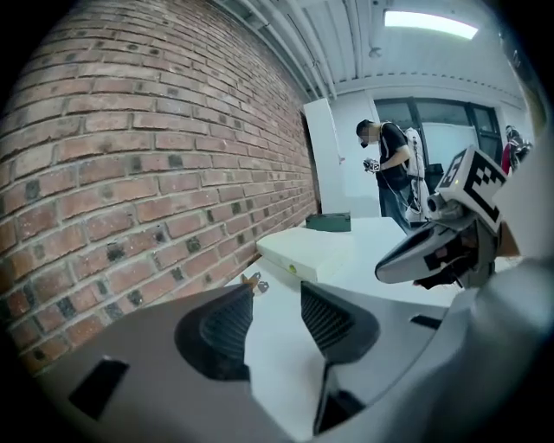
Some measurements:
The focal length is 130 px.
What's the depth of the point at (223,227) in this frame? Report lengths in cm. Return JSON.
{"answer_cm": 41.9}
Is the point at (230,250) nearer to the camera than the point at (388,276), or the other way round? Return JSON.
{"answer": "point at (388,276)"}
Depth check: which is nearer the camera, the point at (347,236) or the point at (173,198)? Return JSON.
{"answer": "point at (173,198)"}
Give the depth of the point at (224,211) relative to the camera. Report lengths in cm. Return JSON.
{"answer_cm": 42.5}
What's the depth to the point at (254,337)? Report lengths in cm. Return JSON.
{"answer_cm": 20.9}
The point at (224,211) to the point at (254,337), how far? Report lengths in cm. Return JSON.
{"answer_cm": 36.8}
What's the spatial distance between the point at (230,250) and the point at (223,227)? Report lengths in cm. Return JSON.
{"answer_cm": 8.4}
